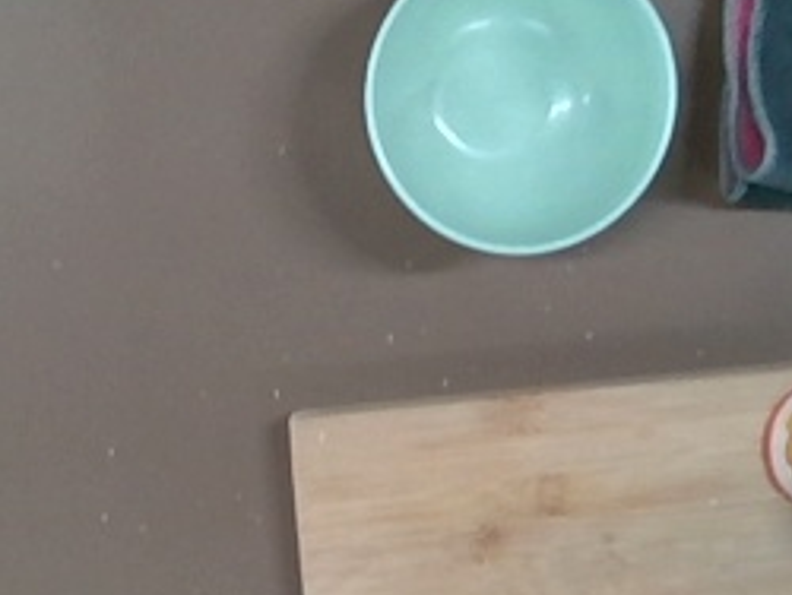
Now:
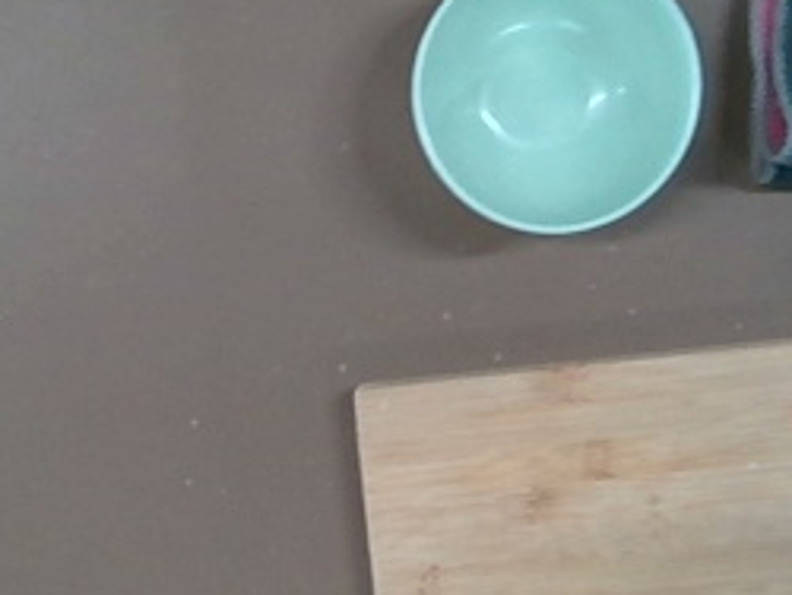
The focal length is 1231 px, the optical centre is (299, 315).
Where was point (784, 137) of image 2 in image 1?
[760, 154]
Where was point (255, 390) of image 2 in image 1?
[179, 418]
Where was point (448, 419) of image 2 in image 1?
[391, 451]
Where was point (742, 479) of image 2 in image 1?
[702, 516]
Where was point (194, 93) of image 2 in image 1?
[116, 86]
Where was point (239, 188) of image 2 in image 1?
[164, 193]
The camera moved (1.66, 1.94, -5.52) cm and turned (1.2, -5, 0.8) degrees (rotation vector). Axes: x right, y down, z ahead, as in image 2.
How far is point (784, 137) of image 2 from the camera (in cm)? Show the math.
Match in image 1: (760, 154)
Lens distortion: small
Corrected for the turn = (760, 154) rotated by (-1.2, 5, -0.8) degrees = (883, 167)
Disparity in x = 883 - 784 = 99 px
Pixels from centre = 883 - 299 = 584 px
Depth = (focal length × move right - pixels from centre × move ahead) / disparity = (1231 × 1.66 - 584 × (-5.52)) / 99 = (2043.46 - (-3223.68)) / 99 = 5267.14 / 99 = 53.2 cm
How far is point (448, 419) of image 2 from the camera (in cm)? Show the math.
Match in image 1: (391, 451)
Lens distortion: small
Corrected for the turn = (391, 451) rotated by (-1.2, 5, -0.8) degrees = (502, 477)
Disparity in y = 477 - 419 = 58 px
Pixels from centre = 477 - 315 = 162 px
Depth = (focal length × move down - pixels from centre × move ahead) / disparity = (1231 × 1.94 - 162 × (-5.52)) / 58 = (2388.14 - (-894.24)) / 58 = 3282.38 / 58 = 56.6 cm
